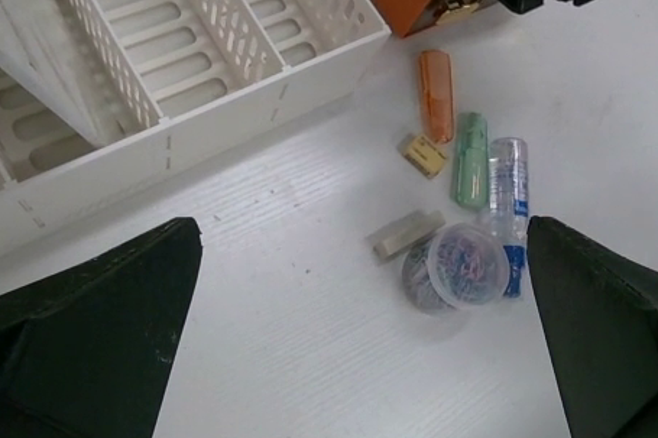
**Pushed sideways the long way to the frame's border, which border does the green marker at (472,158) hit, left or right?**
left

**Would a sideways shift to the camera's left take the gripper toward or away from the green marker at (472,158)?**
away from

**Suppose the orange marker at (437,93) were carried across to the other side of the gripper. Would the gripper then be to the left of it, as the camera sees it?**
no

